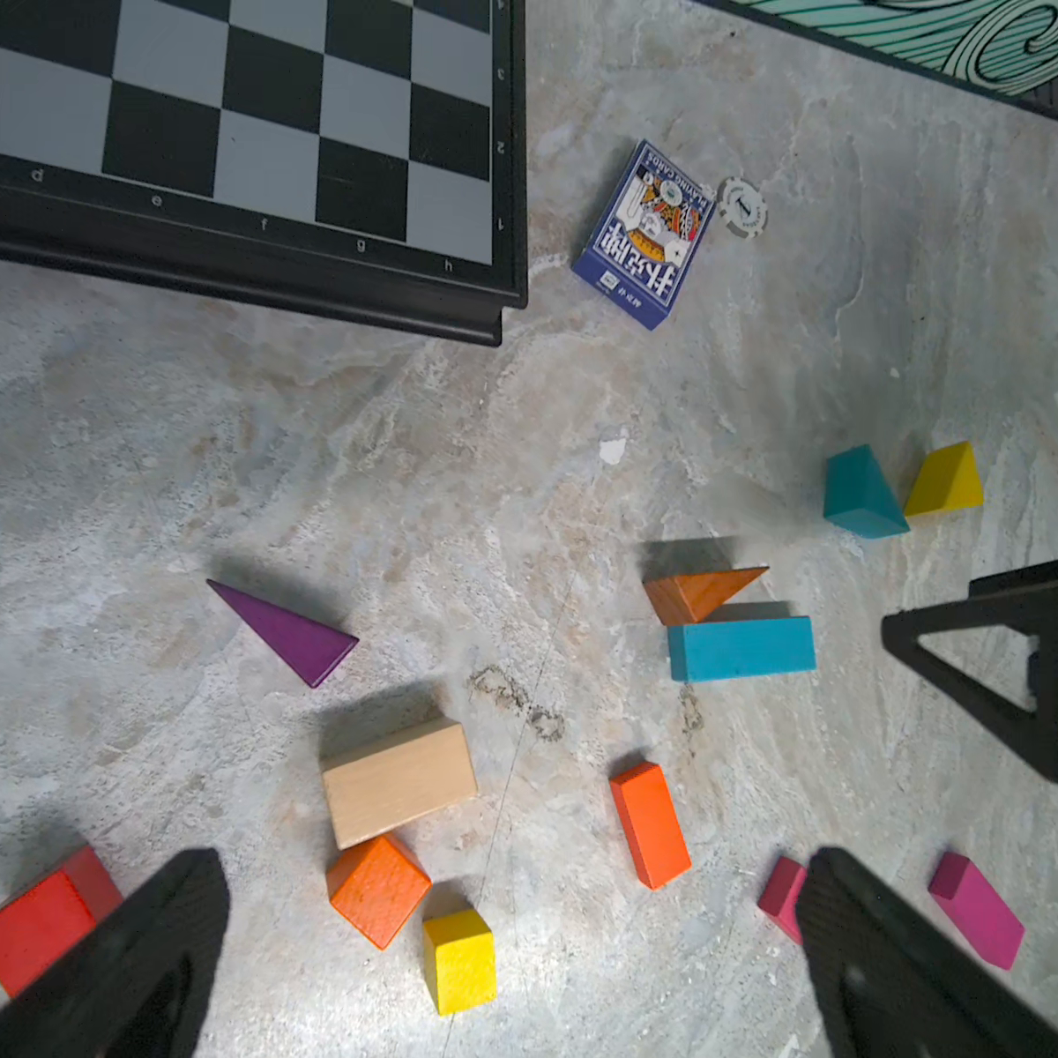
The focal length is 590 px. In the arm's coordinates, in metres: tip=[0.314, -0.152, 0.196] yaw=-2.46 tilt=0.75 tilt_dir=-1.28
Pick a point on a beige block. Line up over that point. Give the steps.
Beige block: pixel (400, 778)
Where the gripper would land: (378, 756)
Error right in the picture ≈ 0.009 m
Error up in the picture ≈ -0.008 m
Picture right, in the arm's axes = (cos(yaw), sin(yaw)) = (cos(-2.46), sin(-2.46)) = (-0.777, -0.630)
Picture up, in the arm's axes = (-sin(yaw), cos(yaw)) = (0.630, -0.777)
Move = error right × picture right + error up × picture up = 0.009 × (-0.777, -0.630) + (-0.008) × (0.630, -0.777) = (-0.012, 0.001) m
Goal = tip + move = (0.314, -0.152) + (-0.012, 0.001) = (0.302, -0.151) m
Length of the move = √((-0.012)² + 0.001²) = 0.012 m
Lined up before the move (within 0.02 m)? 0.012 < 0.02, so yes
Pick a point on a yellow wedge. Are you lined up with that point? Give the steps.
Yellow wedge: pixel (944, 480)
Where the gripper would land: (378, 756)
Error right in the picture ≈ 0.364 m
Error up in the picture ≈ 0.148 m
Picture right, in the arm's axes = (cos(yaw), sin(yaw)) = (cos(-2.46), sin(-2.46)) = (-0.777, -0.630)
Picture up, in the arm's axes = (-sin(yaw), cos(yaw)) = (0.630, -0.777)
Move = error right × picture right + error up × picture up = 0.364 × (-0.777, -0.630) + 0.148 × (0.630, -0.777) = (-0.190, -0.344) m
Goal = tip + move = (0.314, -0.152) + (-0.190, -0.344) = (0.124, -0.496) m
Length of the move = √((-0.190)² + (-0.344)²) = 0.393 m
Lined up (within 0.02 m)? 0.393 ≥ 0.02, so no
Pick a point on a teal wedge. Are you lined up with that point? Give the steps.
Teal wedge: pixel (860, 495)
Where the gripper would land: (378, 756)
Error right in the picture ≈ 0.280 m
Error up in the picture ≈ 0.129 m
Picture right, in the arm's axes = (cos(yaw), sin(yaw)) = (cos(-2.46), sin(-2.46)) = (-0.777, -0.630)
Picture up, in the arm's axes = (-sin(yaw), cos(yaw)) = (0.630, -0.777)
Move = error right × picture right + error up × picture up = 0.280 × (-0.777, -0.630) + 0.129 × (0.630, -0.777) = (-0.136, -0.277) m
Goal = tip + move = (0.314, -0.152) + (-0.136, -0.277) = (0.178, -0.429) m
Length of the move = √((-0.136)² + (-0.277)²) = 0.309 m
Lined up (within 0.02 m)? 0.309 ≥ 0.02, so no
